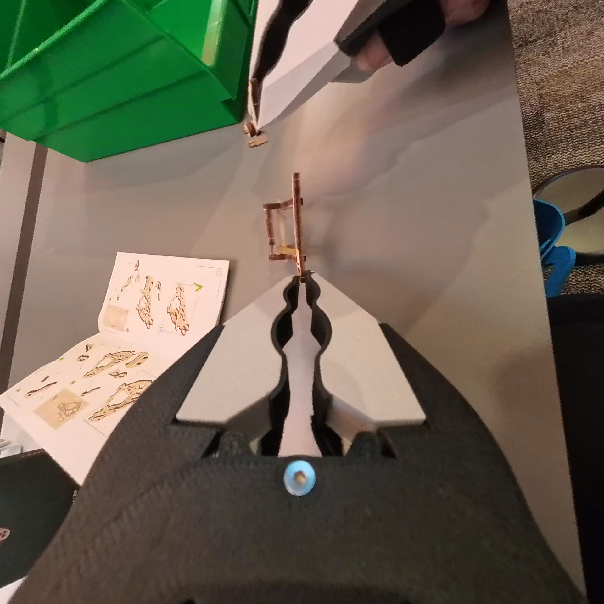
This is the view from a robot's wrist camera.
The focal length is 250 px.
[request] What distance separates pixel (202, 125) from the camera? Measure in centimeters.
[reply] 23.1 centimeters
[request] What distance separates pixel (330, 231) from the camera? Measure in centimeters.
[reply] 17.3 centimeters
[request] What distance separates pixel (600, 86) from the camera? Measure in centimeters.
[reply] 64.7 centimeters
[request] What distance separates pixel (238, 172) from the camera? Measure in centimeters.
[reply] 21.6 centimeters
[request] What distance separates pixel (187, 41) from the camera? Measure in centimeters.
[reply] 26.8 centimeters
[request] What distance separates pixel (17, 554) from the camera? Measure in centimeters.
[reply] 20.2 centimeters
